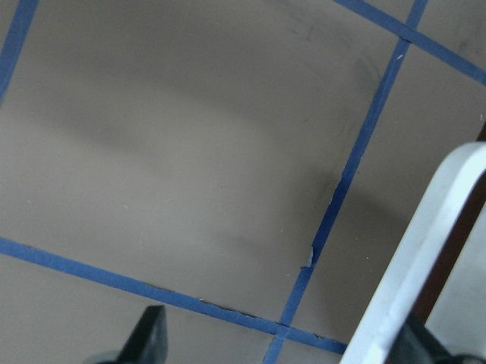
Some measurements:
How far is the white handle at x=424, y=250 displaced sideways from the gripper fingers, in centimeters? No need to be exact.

right by 6cm

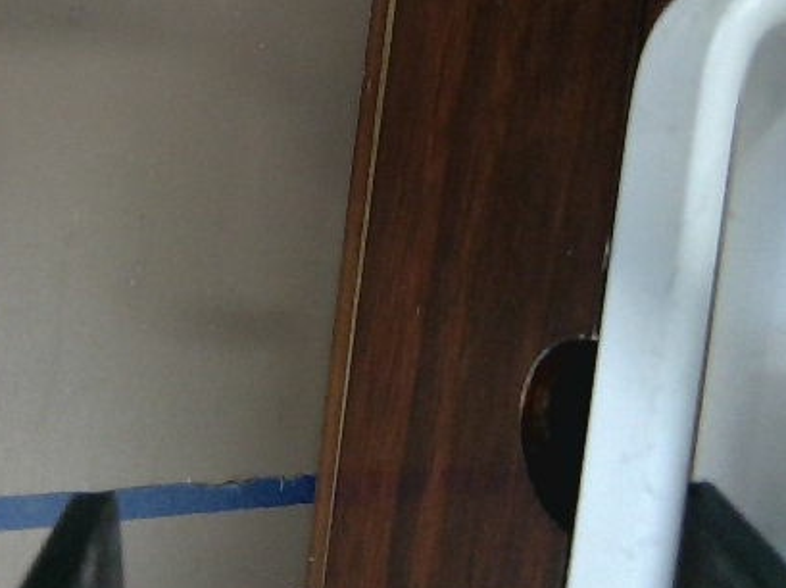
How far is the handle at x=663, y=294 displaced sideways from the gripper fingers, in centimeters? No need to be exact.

right by 3cm

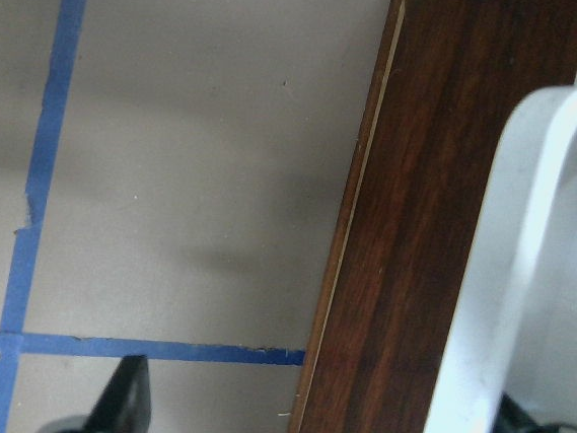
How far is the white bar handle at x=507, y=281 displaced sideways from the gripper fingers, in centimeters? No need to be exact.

right by 6cm

